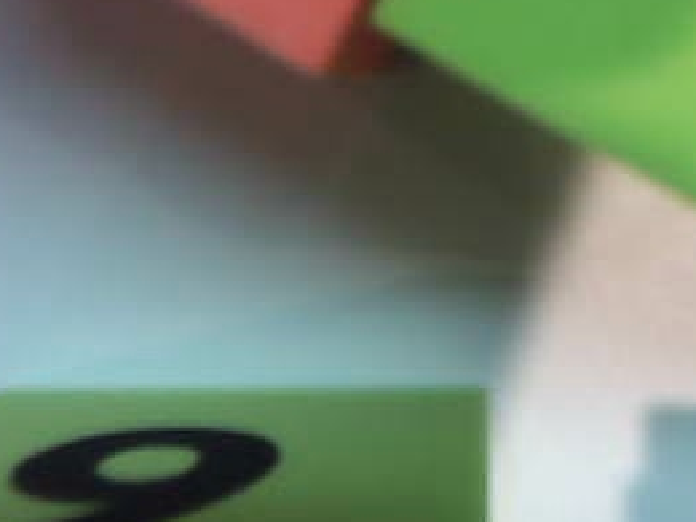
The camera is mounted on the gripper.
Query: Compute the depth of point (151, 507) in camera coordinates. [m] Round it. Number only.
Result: 0.09
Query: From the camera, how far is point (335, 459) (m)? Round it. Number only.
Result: 0.11
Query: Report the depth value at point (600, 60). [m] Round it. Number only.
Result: 0.07
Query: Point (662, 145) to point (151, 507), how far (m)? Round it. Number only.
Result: 0.05
